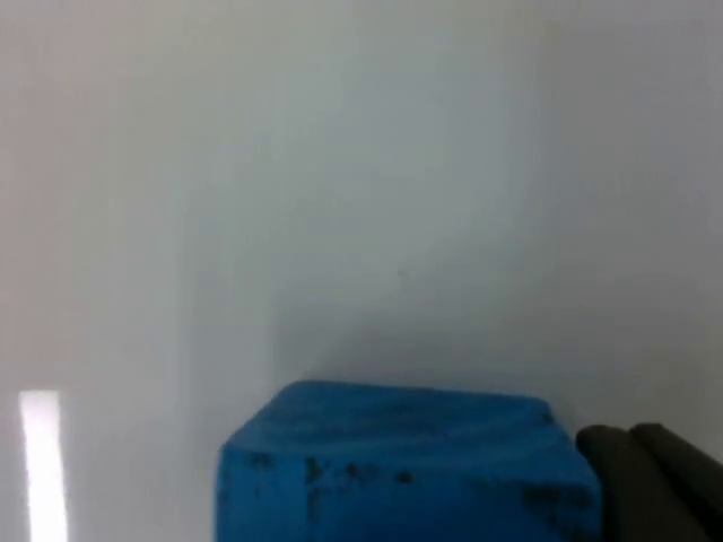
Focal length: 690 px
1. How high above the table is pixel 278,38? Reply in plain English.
It's 0.0 centimetres up.
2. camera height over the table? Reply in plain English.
The camera is at 13.5 centimetres.
